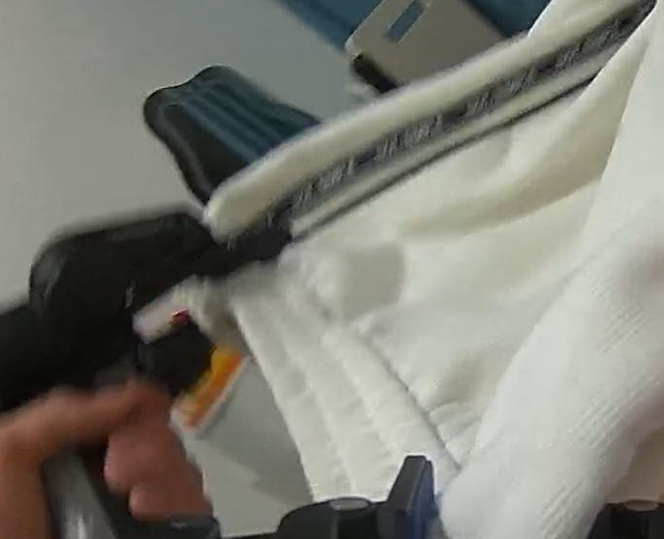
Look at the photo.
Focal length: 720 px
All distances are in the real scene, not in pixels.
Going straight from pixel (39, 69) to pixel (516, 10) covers 1.26 meters.
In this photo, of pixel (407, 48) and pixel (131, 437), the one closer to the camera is pixel (131, 437).
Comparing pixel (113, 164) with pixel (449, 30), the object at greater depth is pixel (113, 164).
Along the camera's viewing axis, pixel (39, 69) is 1.75 meters out.
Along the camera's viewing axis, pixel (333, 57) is 2.10 meters out.
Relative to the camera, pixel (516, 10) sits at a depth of 1.75 meters.
